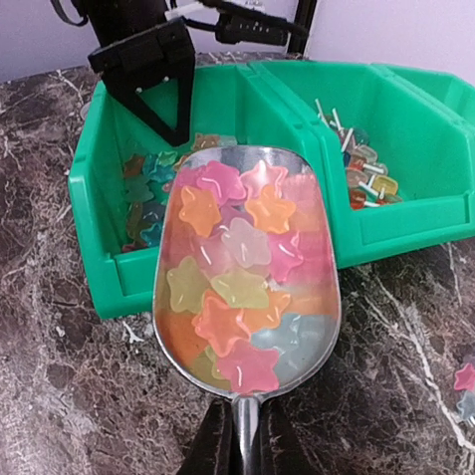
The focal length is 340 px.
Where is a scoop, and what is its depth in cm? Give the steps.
Location: (247, 304)
Opposite edges: (154, 312), (340, 312)
Apparent size = 340 - 154 = 186 px
Actual size ≈ 5.6 cm
Depth = focal length * actual size / apparent size = 340 * 5.6 / 186 = 10.2 cm
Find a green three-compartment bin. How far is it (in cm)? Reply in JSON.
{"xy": [470, 166], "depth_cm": 18.7}
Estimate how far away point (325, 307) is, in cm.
10.2
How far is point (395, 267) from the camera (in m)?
0.27
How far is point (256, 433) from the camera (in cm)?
7.6
